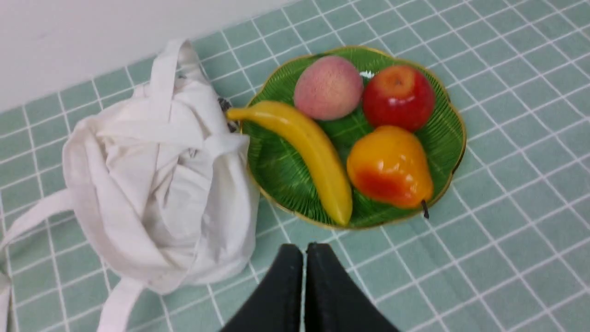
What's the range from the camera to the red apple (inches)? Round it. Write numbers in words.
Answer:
Seventeen inches
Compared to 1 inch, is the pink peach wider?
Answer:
Yes
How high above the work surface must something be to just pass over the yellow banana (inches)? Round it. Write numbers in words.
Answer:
Two inches
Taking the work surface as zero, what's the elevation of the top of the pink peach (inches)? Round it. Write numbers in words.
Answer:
Three inches
